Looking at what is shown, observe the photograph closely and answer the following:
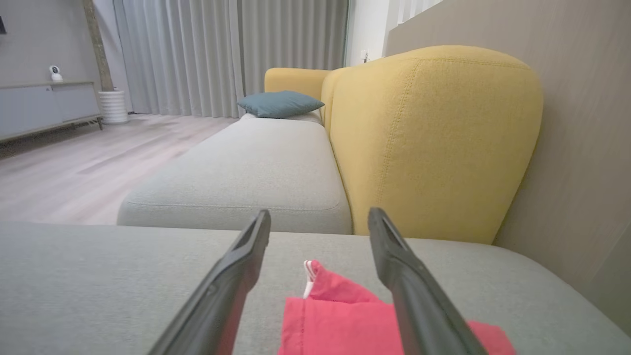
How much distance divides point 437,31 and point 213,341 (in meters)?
1.165

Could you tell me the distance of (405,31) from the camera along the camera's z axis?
1202 mm

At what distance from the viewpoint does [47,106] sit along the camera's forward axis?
1.900 metres

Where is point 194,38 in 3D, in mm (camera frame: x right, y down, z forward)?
(-1571, -2068, 3099)

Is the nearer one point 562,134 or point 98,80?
point 562,134

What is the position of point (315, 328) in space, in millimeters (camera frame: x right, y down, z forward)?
(0, 105, 193)

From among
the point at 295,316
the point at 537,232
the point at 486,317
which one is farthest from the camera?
the point at 537,232

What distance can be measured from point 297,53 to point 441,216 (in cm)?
341.1

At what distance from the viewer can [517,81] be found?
1.303ft

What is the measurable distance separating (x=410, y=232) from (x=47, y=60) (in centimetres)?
345.9

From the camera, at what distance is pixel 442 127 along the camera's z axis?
0.416 m

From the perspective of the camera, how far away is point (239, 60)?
322.6 cm

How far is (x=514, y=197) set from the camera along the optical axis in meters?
0.506

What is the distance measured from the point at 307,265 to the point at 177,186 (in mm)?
465

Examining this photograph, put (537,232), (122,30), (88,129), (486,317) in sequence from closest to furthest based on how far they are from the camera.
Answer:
(486,317)
(537,232)
(88,129)
(122,30)

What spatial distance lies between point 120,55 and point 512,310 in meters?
4.422

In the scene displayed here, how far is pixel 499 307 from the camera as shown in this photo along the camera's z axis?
0.926 ft

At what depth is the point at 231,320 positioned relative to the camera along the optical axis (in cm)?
7.0

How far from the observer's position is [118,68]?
3.043 m

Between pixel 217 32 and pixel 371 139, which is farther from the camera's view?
pixel 217 32

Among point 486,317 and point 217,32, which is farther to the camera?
point 217,32

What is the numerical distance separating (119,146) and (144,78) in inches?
73.84

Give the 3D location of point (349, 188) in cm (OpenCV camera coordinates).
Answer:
(9.3, -2.5, 67.9)
